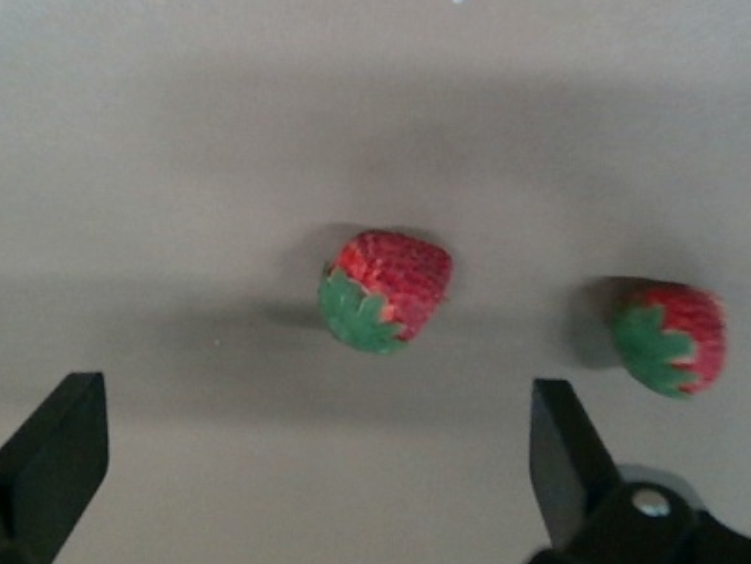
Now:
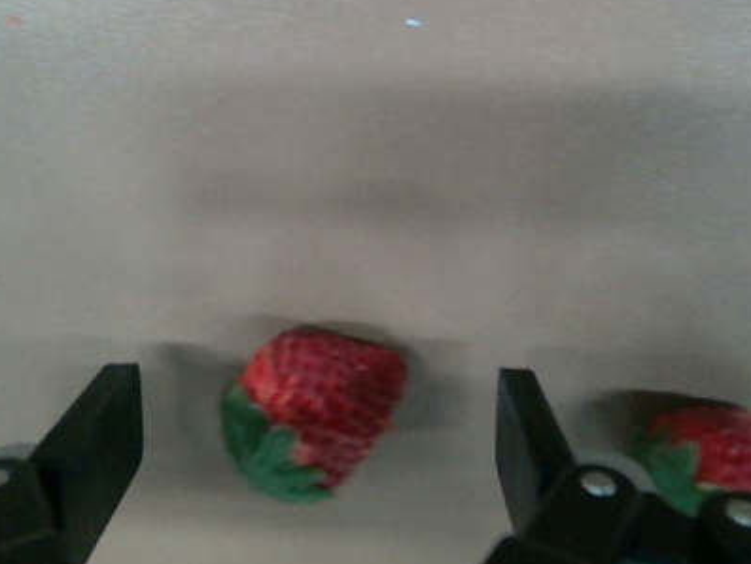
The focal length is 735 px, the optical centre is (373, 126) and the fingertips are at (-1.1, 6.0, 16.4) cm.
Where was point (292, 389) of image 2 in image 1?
[379, 269]
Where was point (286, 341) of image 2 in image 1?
[368, 237]
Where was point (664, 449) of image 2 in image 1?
[640, 311]
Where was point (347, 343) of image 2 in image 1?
[411, 239]
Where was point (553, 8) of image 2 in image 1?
out of view
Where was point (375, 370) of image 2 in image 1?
[433, 258]
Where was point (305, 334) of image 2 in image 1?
[379, 233]
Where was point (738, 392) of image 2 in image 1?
[688, 277]
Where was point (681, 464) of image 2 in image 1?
[652, 318]
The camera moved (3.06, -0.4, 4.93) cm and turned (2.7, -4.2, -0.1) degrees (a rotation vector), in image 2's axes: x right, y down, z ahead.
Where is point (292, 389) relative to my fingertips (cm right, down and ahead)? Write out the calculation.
In image 1: (379, 269)
Lens distortion: small
With the camera's turn undone = (379, 269) rotated by (-2.7, 4.2, 0.1) degrees = (433, 306)
Disparity in x = 433 − 292 = 141 px
Pixels from centre = 433 − 373 = 60 px
Depth = (focal length × move right − pixels from centre × move ahead) ÷ disparity = (735 × 3.06 − 60 × 4.93) ÷ 141 = (2249.1 − 295.8) ÷ 141 = 1953.3 ÷ 141 = 13.9 cm
Right of the camera = (x − centre x) × depth ÷ focal length = (292 − 373) × 13.9 ÷ 735 = -1.5 cm
Down from the camera = (y − centre y) × depth ÷ focal length = (389 − 126) × 13.9 ÷ 735 = 5.0 cm
From the fingertips = (right, down, depth) − fingertips = (-1.5, 5.0, 13.9) − (-1.1, 6.0, 16.4) = (-0.4, -1.0, -2.5) cm
If I closed now, would that point be between the fingertips? maybe
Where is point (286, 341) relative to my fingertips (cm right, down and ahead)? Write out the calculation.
In image 1: (368, 237)
Lens distortion: small
With the camera's turn undone = (368, 237) rotated by (-2.7, 4.2, 0.1) degrees = (422, 273)
Disparity in x = 422 − 286 = 136 px
Pixels from centre = 422 − 373 = 49 px
Depth = (focal length × move right − pixels from centre × move ahead) ÷ disparity = (735 × 3.06 − 49 × 4.93) ÷ 136 = (2249.1 − 241.57) ÷ 136 = 2007.53 ÷ 136 = 14.8 cm
Right of the camera = (x − centre x) × depth ÷ focal length = (286 − 373) × 14.8 ÷ 735 = -1.8 cm
Down from the camera = (y − centre y) × depth ÷ focal length = (341 − 126) × 14.8 ÷ 735 = 4.3 cm
From the fingertips = (right, down, depth) − fingertips = (-1.8, 4.3, 14.8) − (-1.1, 6.0, 16.4) = (-0.7, -1.7, -1.6) cm
If I closed now, would that point be between the fingertips? maybe
